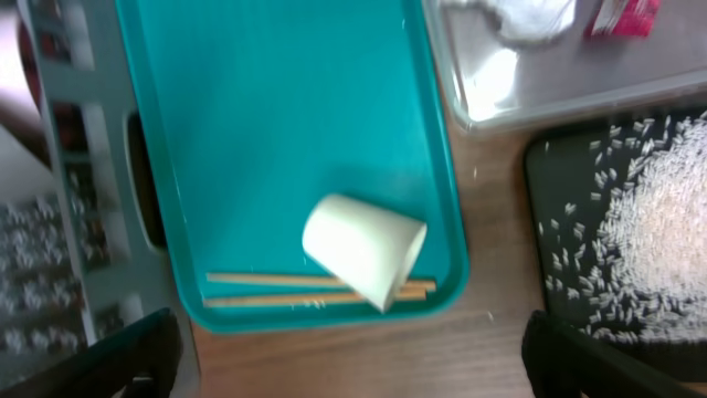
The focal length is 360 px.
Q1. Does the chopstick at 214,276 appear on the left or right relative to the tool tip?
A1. left

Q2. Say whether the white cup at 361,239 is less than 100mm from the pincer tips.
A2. no

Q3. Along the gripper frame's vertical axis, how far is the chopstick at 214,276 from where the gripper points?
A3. down by 167mm

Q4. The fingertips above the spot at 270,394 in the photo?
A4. yes

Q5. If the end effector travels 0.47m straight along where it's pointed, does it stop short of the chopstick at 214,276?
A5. no

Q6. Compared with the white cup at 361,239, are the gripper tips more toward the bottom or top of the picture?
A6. bottom

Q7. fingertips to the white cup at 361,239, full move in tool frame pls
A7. right by 7mm; down by 68mm; forward by 159mm

